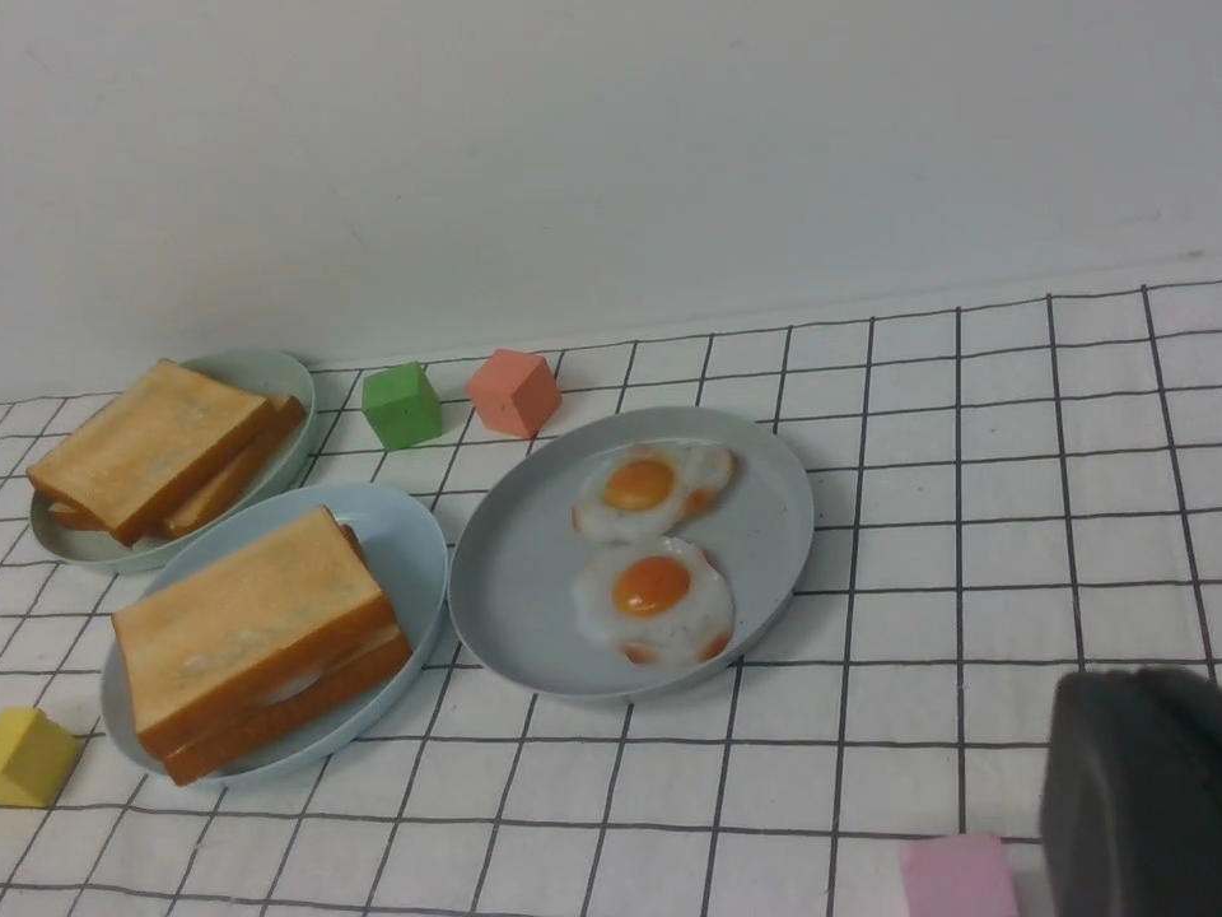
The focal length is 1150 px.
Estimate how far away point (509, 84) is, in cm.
61.1
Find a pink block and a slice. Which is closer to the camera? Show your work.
Pink block: pixel (954, 867), depth ≈ 39.3 cm
Slice: pixel (150, 447), depth ≈ 69.7 cm
Comparison: 39.3 < 69.7
Closer: pink block
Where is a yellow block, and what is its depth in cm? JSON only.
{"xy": [19, 753], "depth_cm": 55.7}
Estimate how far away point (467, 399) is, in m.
0.713
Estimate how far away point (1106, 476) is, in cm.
53.7
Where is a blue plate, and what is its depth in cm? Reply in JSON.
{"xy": [387, 517], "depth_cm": 63.9}
